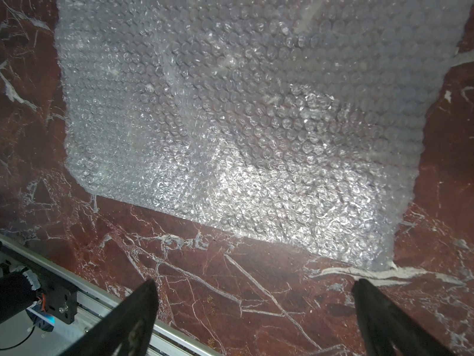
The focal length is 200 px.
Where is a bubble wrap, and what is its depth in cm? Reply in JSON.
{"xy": [246, 111], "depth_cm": 19.8}
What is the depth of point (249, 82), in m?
0.19
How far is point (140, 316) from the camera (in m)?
0.08
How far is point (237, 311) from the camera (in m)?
0.25
